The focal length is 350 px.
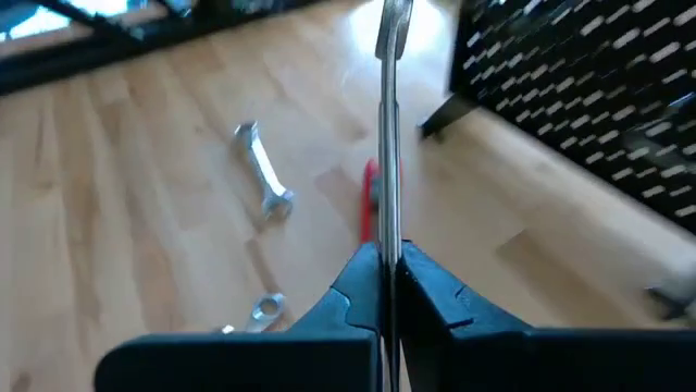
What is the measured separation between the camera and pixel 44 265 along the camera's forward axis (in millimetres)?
302

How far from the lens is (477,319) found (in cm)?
6.1

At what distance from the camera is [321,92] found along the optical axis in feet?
1.479

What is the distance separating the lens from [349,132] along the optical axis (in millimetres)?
400

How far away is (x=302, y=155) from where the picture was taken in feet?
1.244

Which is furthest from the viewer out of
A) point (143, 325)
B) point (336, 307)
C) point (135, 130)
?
point (135, 130)

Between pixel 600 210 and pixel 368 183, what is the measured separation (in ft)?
0.703

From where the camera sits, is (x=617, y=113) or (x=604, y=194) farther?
(x=604, y=194)

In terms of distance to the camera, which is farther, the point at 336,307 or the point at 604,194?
the point at 604,194

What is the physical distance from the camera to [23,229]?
0.328 m

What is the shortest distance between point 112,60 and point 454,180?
1.678ft

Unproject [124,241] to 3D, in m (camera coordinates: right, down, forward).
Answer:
(-0.208, 0.040, 0.316)

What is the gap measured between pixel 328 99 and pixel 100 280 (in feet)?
0.989

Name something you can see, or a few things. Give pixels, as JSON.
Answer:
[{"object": "slim silver wrench", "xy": [388, 109]}]

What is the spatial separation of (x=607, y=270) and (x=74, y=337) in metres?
0.418

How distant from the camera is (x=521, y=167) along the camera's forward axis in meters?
0.357

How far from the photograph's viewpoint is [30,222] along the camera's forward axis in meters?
0.333

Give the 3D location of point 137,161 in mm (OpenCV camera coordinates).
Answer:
(-236, -38, 382)
